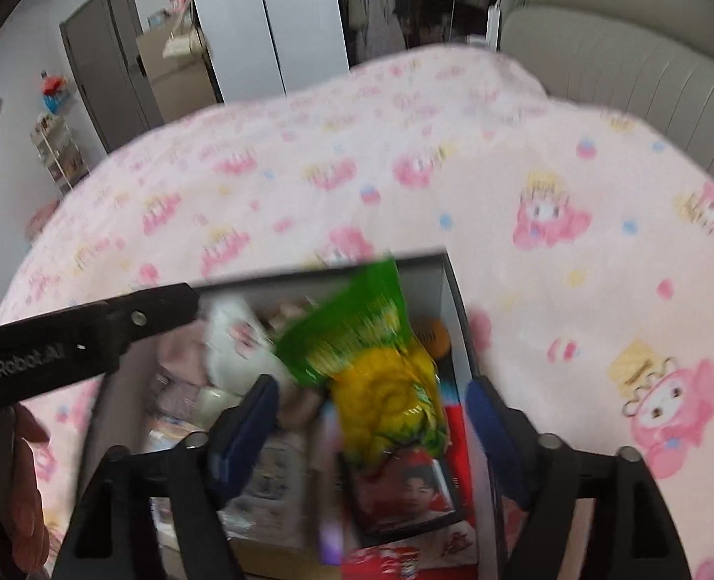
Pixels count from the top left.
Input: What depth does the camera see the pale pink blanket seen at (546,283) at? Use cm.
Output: 23.6 centimeters
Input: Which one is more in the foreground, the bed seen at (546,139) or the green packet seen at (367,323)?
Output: The green packet
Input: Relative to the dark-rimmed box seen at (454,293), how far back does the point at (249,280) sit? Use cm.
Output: 4.2 centimeters
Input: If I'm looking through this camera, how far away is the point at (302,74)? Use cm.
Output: 144.0 centimeters
